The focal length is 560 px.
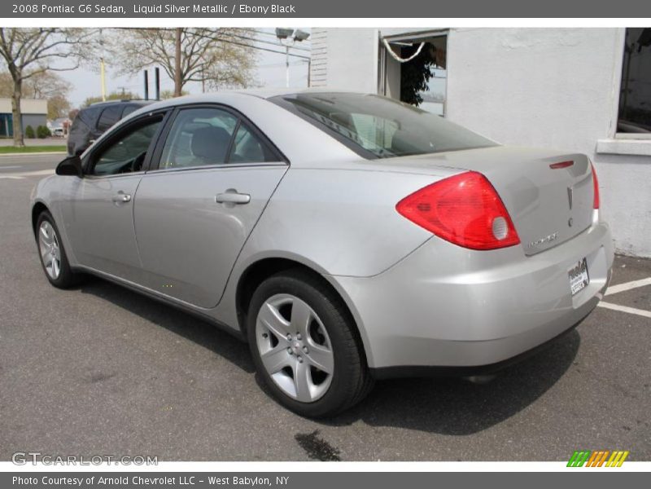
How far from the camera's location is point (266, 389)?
301 cm

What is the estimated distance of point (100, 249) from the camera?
4.00 metres

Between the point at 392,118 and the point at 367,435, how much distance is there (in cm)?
175

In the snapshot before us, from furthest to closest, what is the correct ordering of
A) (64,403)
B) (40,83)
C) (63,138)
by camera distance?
(40,83) → (63,138) → (64,403)

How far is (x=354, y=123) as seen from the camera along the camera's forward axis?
2.96m

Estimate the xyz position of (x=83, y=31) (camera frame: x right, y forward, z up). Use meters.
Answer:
(-12.97, 29.75, 11.40)

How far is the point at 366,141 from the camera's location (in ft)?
9.13

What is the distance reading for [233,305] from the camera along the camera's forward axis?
2967 mm

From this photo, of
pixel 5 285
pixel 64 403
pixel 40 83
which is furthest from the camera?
pixel 40 83

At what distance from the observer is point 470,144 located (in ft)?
10.5

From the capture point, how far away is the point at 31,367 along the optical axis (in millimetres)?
3305

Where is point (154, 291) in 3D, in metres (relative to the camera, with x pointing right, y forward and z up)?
(-1.10, 3.55, -0.30)

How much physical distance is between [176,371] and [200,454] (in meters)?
0.88

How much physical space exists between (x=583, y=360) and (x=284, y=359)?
181 centimetres

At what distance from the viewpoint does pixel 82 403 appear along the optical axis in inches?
113

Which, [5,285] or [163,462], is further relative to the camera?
[5,285]

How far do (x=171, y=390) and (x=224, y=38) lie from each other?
35.7m

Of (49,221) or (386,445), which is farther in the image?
(49,221)

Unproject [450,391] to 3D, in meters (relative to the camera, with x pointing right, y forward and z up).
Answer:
(0.66, 2.95, -0.78)

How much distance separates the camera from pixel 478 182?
2232mm

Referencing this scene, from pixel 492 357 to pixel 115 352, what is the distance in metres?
2.39

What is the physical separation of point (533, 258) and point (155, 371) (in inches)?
86.0

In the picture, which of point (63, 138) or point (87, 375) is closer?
point (87, 375)
